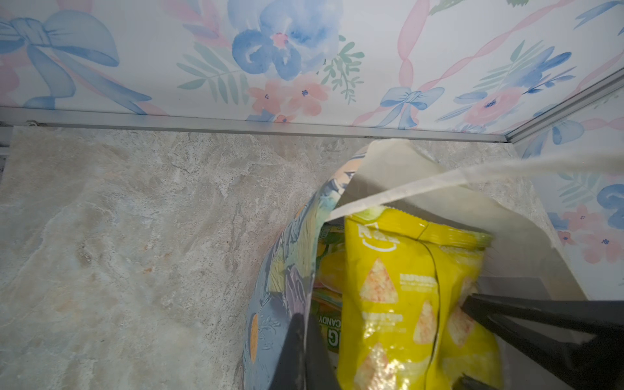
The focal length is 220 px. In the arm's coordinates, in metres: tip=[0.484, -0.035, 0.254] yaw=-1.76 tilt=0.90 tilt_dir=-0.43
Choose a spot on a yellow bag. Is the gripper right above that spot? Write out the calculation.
Yellow bag: at (410, 340)
Where the gripper would land: (254, 307)
Gap right in the image ≈ 0.056 m
Gap up in the image ≈ -0.008 m
Image right, in the arm's axes = (cos(yaw), sin(yaw)) = (cos(-1.76), sin(-1.76)) = (-0.188, -0.982)
Image up, in the arm's axes = (-sin(yaw), cos(yaw)) = (0.982, -0.188)
Move = gap right · image right + gap up · image up = 0.056 · (-0.188, -0.982) + (-0.008) · (0.982, -0.188) = (-0.018, -0.053) m
Target = tip + move = (0.484, -0.035) + (-0.018, -0.053) = (0.466, -0.088) m
Length of the move = √((-0.018)² + (-0.053)²) = 0.056 m
Lined up (within 0.02 m)? 0.056 ≥ 0.02, so no
